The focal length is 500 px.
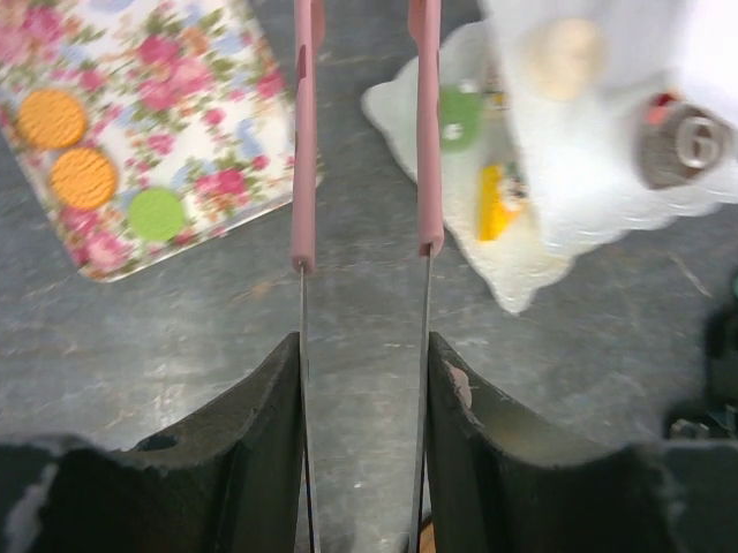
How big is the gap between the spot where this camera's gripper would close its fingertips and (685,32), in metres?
0.210

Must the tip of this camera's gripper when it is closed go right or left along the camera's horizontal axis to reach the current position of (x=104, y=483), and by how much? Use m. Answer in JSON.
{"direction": "left", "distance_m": 0.019}

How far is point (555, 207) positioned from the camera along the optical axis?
352mm

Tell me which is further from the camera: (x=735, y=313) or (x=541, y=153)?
(x=735, y=313)

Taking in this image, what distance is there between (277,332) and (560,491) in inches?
16.00

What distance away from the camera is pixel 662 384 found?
533 millimetres

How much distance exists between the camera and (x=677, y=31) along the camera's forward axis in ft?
0.749

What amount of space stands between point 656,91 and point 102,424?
1.637ft

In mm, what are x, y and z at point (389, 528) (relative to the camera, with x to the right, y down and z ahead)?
(19, 234, 460)

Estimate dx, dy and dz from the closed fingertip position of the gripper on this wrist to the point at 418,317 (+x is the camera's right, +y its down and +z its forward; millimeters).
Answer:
(47, 19, 321)

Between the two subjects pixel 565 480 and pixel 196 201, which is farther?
pixel 196 201

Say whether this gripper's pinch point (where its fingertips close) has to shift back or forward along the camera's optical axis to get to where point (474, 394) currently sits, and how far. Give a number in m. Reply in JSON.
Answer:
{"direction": "back", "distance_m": 0.055}

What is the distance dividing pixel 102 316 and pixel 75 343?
0.097ft

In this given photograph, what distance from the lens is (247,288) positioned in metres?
0.434

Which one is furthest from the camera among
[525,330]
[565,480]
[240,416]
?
[525,330]

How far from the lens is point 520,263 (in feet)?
1.580

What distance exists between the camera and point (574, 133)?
1.186 feet

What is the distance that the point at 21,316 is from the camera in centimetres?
39.3

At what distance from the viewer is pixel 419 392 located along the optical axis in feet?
1.538

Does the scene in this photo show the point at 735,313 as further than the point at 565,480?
Yes

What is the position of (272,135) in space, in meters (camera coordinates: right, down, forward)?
(-0.085, -0.124, 0.438)

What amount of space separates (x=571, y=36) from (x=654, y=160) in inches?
4.32

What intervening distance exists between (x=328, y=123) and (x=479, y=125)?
0.442ft

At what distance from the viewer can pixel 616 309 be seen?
520 mm

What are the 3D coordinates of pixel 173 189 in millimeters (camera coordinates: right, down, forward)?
(-164, -73, 418)

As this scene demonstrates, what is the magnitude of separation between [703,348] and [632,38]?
1.220 feet

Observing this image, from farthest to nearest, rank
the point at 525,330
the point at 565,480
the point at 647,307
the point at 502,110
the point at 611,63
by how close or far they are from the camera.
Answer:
the point at 647,307 > the point at 525,330 > the point at 502,110 > the point at 611,63 > the point at 565,480
